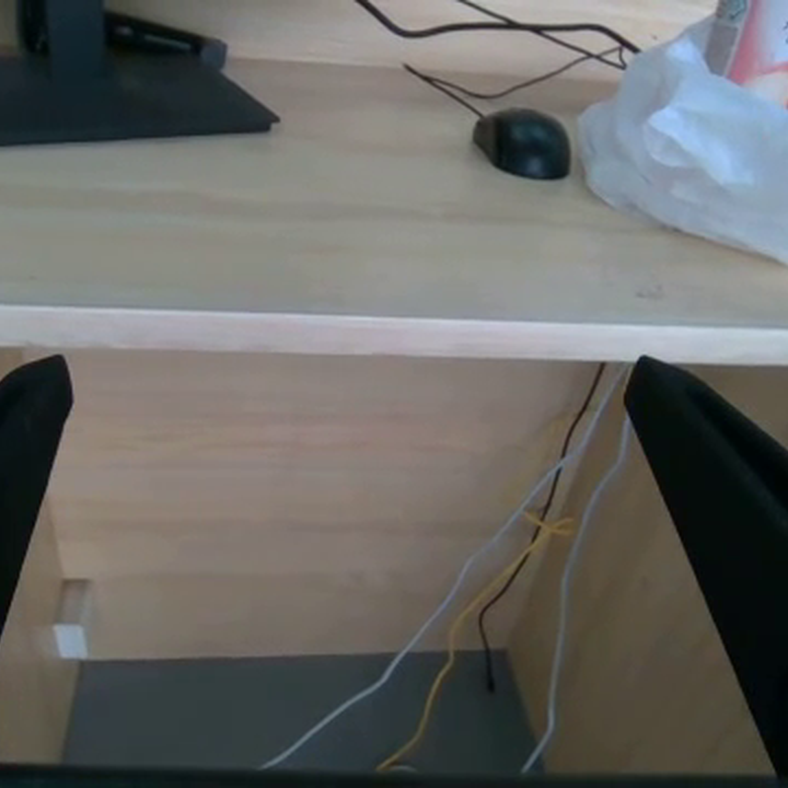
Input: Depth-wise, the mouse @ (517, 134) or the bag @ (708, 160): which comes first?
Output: bag
